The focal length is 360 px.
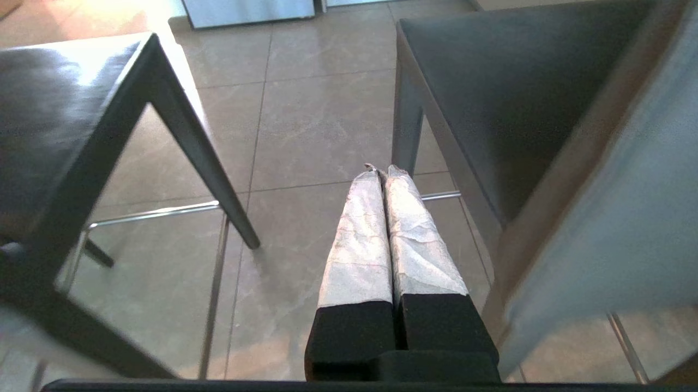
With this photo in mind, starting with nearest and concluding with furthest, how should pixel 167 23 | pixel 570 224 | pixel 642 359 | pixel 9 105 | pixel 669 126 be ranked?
pixel 669 126, pixel 570 224, pixel 9 105, pixel 642 359, pixel 167 23

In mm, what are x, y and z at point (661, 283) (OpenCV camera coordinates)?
(205, 55, 230)

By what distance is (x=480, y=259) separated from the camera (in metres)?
0.902

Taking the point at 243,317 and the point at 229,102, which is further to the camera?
the point at 229,102

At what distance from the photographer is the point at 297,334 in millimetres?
799

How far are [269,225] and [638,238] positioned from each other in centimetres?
90.7

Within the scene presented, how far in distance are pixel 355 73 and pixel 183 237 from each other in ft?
3.242

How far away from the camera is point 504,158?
32.7 centimetres

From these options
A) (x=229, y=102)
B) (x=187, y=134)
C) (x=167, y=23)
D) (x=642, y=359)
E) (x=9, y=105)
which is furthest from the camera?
(x=167, y=23)

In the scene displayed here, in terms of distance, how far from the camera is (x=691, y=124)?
0.433 ft

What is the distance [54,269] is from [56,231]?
0.035m

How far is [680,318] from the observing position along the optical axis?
0.776 meters

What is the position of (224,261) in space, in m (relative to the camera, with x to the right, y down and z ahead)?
(-0.337, 0.161, 0.935)

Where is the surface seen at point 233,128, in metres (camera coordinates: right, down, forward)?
(-0.440, -0.271, 1.311)

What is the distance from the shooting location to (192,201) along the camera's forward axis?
1.082 metres

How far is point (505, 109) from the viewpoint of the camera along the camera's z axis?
373 mm

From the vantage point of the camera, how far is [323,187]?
43.10 inches

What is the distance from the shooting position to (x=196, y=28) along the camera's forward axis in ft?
6.026

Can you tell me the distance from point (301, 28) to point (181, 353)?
163.9 cm

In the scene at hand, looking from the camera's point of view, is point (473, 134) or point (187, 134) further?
point (187, 134)

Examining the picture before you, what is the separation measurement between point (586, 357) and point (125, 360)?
0.838 metres

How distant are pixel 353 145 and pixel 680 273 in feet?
3.426

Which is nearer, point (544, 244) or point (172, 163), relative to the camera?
point (544, 244)
